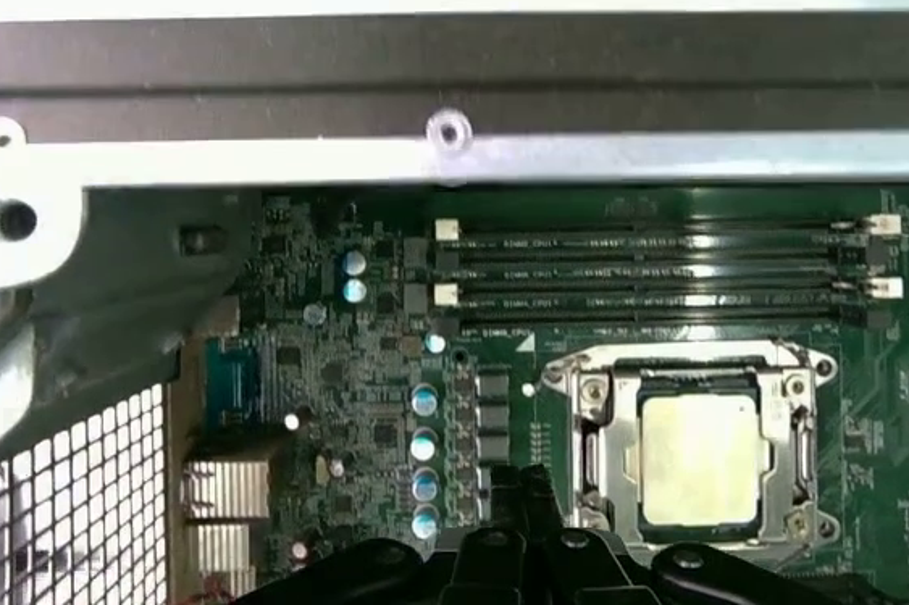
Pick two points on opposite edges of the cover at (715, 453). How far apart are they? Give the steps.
Physical span ≈ 8.3 cm
Endpoints: (570, 456), (815, 451)
Span in the image = √((815 − 570)² + (456 − 451)²) = 245 px
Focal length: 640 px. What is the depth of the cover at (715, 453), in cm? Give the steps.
Depth = focal length × physical span ÷ span in the image = 640 × 8.3 ÷ 245 = 21.7 cm
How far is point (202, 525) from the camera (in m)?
0.189
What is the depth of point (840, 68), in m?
0.071
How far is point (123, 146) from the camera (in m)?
0.071
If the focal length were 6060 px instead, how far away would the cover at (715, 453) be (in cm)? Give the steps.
Depth = focal length × physical span ÷ span in the image = 6060 × 8.3 ÷ 245 = 205.3 cm
